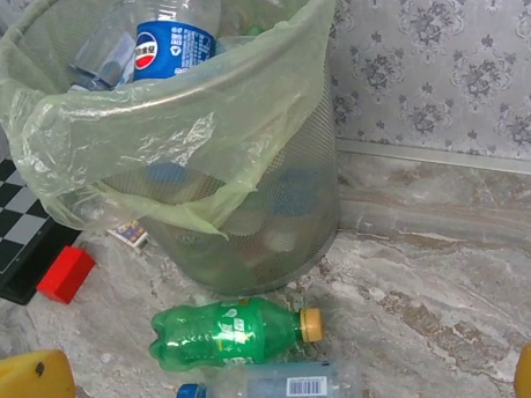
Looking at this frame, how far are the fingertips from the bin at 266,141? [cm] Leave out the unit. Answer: 22.0
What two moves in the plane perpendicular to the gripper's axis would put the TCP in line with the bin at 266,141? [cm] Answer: 1.5 left, then 2.2 down
